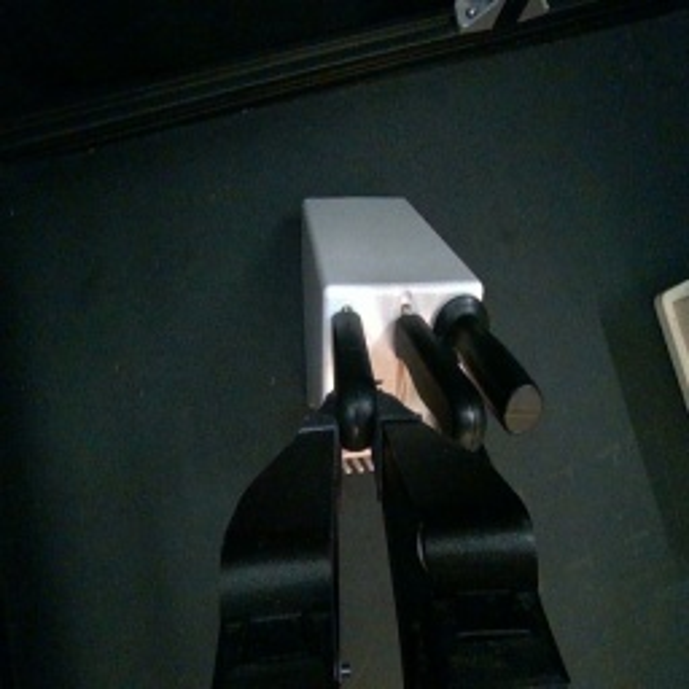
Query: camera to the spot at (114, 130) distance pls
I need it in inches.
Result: That's 11.8 inches.
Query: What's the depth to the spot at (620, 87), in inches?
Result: Around 13.1 inches.
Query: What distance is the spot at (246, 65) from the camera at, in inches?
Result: Roughly 12.1 inches.
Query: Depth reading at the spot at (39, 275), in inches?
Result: Approximately 11.3 inches.
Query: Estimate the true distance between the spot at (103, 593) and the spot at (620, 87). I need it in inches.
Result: It's about 18.6 inches.
